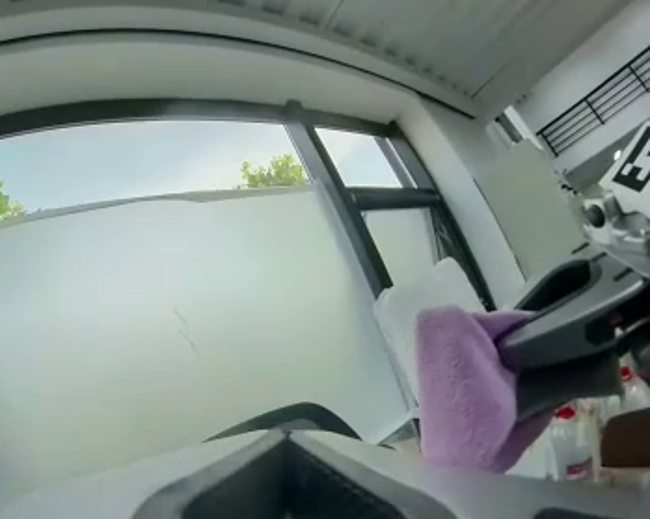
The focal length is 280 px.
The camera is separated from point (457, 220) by 1935 mm.
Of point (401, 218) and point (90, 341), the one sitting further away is point (401, 218).
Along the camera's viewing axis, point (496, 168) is 1664 mm out.
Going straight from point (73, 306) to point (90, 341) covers 137 mm.
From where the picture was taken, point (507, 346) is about 169 mm away.
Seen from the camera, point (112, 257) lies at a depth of 823 mm.
